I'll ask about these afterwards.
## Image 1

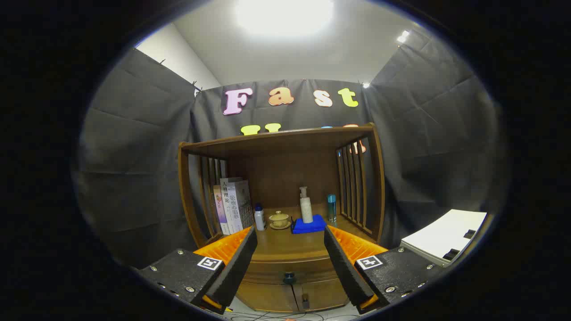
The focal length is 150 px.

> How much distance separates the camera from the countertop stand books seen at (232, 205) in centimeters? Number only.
48.4
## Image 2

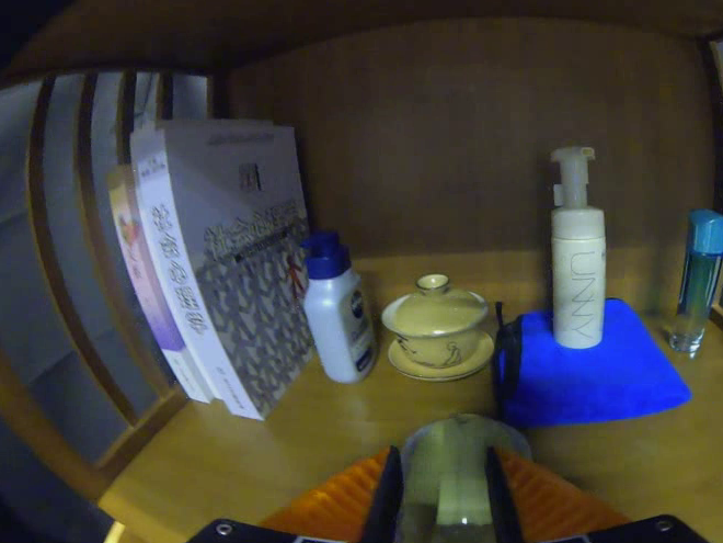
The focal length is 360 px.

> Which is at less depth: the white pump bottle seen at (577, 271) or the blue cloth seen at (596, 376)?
blue cloth
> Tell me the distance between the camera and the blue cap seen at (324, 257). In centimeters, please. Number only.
26.0
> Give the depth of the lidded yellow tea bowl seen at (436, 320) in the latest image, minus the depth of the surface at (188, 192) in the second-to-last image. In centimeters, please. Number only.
-9.7
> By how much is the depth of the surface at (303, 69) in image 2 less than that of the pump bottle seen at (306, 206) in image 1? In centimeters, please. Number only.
26.3
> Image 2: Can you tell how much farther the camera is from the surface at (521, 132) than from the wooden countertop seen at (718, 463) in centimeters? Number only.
18.6
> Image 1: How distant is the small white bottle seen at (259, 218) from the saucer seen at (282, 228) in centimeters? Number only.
10.3
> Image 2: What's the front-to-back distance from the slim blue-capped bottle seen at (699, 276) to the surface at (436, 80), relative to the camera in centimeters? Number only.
10.0
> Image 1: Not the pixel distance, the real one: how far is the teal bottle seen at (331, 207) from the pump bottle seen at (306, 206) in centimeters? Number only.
10.5
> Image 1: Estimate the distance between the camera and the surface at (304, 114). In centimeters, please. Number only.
116.6
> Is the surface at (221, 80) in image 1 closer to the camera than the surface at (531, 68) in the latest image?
No.
